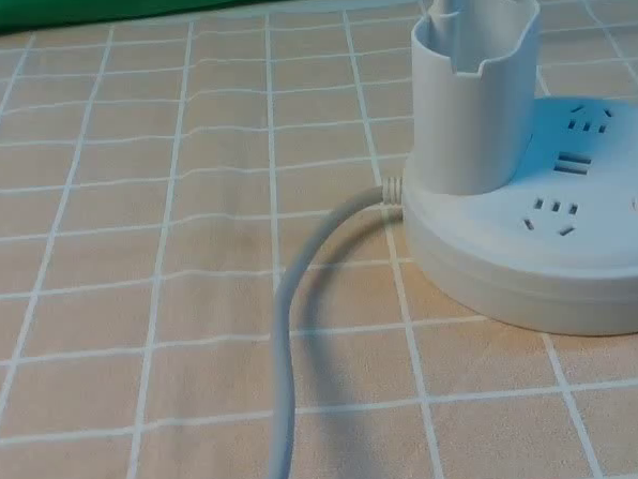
(1) Distance of the point at (207, 245) from the lens, in centimetres?
Solution: Close to 40.6 centimeters.
(2) What's the depth to the point at (219, 393), in centimetres?
Solution: 33.6 centimeters from the camera.
(3) Estimate the real-world distance between the point at (207, 245) and the point at (520, 176). Use centimetres.
Solution: Roughly 13.3 centimeters in a straight line.
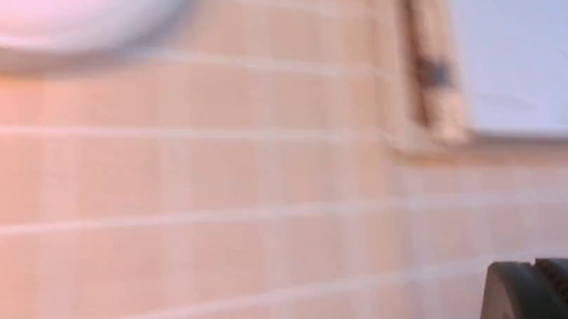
(4) Distance of the point at (295, 28) from the lens, in centimetres?
Solution: Close to 33.5 centimeters.
(5) What's the depth to the point at (8, 207), in centimetres?
Solution: 23.2 centimeters from the camera.
(6) Estimate the real-world distance between the point at (8, 207) and the point at (242, 110). Use centimetres.
Solution: Roughly 11.2 centimeters in a straight line.
